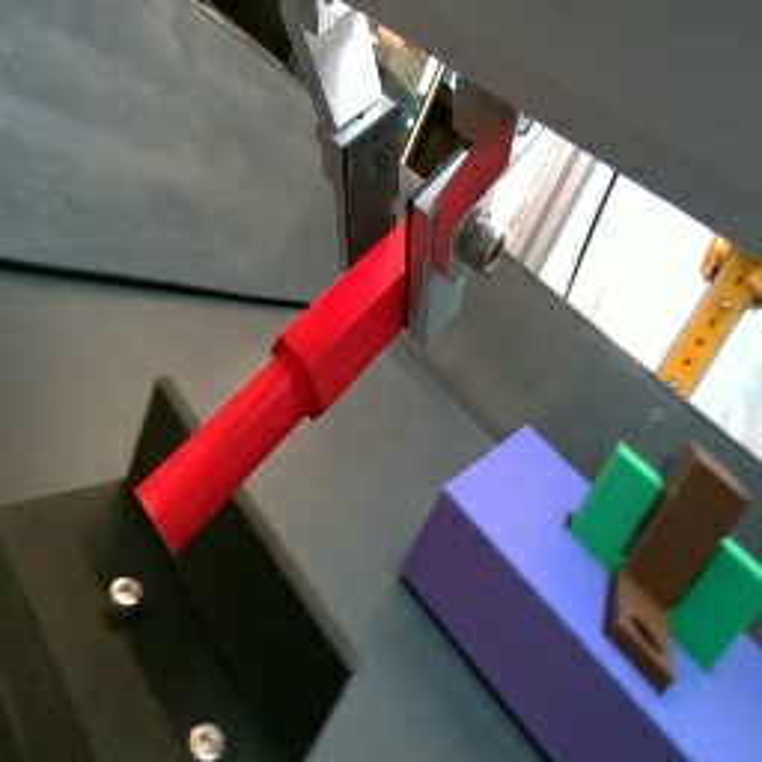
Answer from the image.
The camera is 157 millimetres above the table.
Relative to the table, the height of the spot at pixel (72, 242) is 16 millimetres.
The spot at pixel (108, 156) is 52 millimetres above the table.
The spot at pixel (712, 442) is 133 millimetres above the table.
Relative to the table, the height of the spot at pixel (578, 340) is 124 millimetres.
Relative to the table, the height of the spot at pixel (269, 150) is 88 millimetres.
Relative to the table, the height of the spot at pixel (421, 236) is 145 millimetres.
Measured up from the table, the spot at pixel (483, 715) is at 0 millimetres.
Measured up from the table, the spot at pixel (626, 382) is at 124 millimetres.
